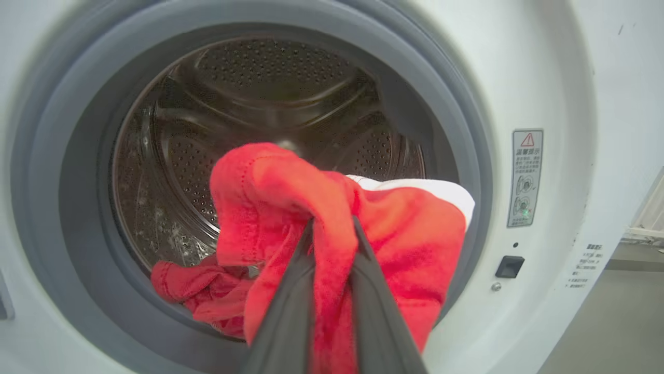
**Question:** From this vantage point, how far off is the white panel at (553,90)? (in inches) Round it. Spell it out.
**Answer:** Seven inches

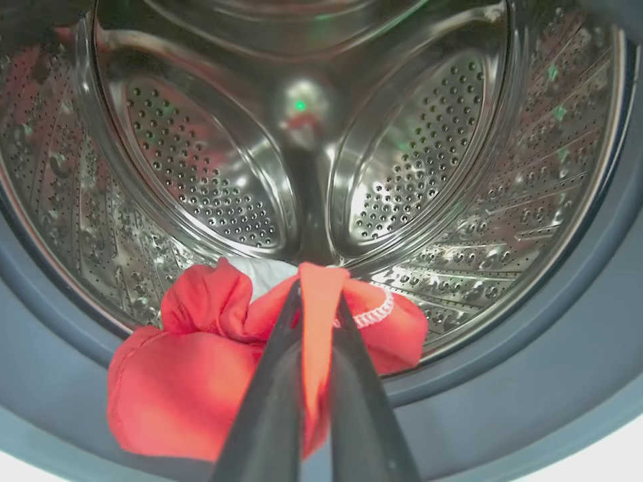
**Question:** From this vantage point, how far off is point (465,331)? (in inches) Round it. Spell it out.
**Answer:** Nine inches

